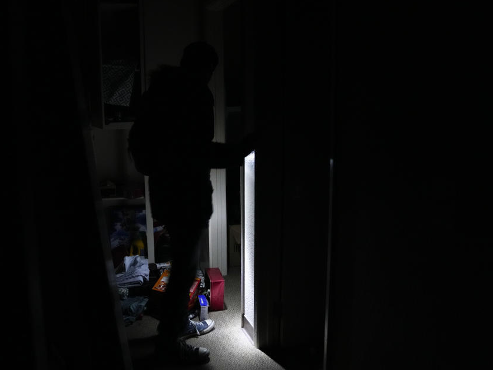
<question>Can you tell how far the sneaker @ <182, 354> is from the camera?</question>
<answer>11.2 ft</answer>
<question>Can you tell how far the red box @ <215, 288> is from the camera?</question>
<answer>13.2 ft</answer>
<question>Can you tell how far the silhouetted man is from the camera?</question>
<answer>10.1 ft</answer>
<question>Can you tell how far the pile of clothes @ <133, 272> is from the camera?</question>
<answer>13.8 ft</answer>
<question>Can you tell how far the spot at pixel <406, 276> is from the camera?</question>
<answer>7.9 ft</answer>
